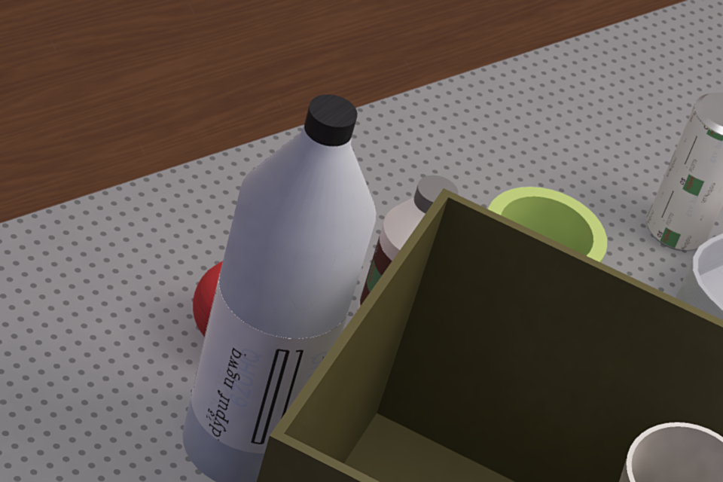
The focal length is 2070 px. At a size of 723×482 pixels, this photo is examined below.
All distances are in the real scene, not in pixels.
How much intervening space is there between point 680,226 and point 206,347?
48.5cm

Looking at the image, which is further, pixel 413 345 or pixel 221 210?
pixel 221 210

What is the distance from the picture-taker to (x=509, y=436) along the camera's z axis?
146.2cm

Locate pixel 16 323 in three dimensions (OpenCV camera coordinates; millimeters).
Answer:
(-250, 60, 1496)

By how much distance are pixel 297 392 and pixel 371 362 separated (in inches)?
2.07

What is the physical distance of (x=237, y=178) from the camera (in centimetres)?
165.9

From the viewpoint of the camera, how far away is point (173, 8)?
2.988 metres

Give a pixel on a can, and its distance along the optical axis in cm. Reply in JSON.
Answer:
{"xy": [692, 181], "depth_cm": 165.9}

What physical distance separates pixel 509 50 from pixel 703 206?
143.9 cm

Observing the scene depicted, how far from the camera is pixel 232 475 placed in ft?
4.663

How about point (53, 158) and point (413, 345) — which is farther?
point (53, 158)

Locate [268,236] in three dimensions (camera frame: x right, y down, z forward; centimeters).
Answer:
(-5.7, -0.3, 127.6)

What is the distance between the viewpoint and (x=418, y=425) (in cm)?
149.4

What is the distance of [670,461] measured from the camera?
1344 millimetres

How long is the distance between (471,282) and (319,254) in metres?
0.155

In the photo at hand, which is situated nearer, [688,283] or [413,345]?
[413,345]

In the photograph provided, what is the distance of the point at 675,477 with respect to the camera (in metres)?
1.356

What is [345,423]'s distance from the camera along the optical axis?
54.48 inches
